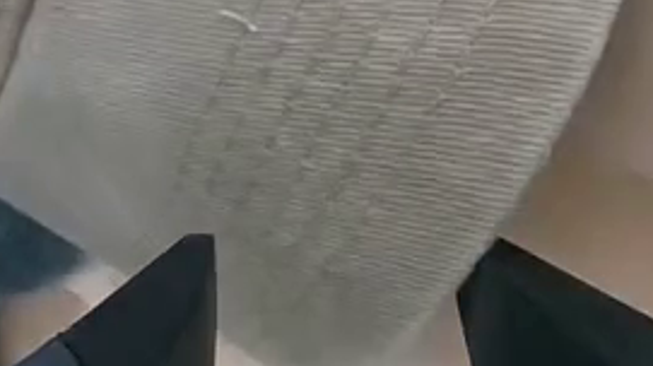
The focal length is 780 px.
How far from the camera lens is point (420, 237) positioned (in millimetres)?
108

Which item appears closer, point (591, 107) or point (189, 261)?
point (189, 261)

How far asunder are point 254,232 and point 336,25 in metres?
0.035

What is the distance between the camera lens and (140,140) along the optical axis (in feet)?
0.394

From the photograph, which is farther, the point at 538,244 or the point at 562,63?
the point at 538,244

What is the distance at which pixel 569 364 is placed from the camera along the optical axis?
0.079 m

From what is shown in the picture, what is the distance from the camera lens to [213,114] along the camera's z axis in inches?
4.44

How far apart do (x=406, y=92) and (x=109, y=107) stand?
0.048m

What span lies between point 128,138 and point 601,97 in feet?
0.236

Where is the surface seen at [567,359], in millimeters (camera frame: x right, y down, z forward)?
(23, 17, 79)

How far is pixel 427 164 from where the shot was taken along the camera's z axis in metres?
0.104

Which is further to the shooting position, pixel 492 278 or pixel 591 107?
pixel 591 107

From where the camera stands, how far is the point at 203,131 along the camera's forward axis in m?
0.114

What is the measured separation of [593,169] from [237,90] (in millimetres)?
56

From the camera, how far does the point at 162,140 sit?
0.118 metres

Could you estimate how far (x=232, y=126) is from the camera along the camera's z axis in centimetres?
11.2

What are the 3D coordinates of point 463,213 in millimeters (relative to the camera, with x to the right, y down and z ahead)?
(18, 4, 105)

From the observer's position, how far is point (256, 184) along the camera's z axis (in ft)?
0.376

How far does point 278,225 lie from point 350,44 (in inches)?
1.17

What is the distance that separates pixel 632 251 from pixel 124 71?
8.2cm

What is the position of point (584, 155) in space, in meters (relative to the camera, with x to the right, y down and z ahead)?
(0.039, -0.004, 0.122)
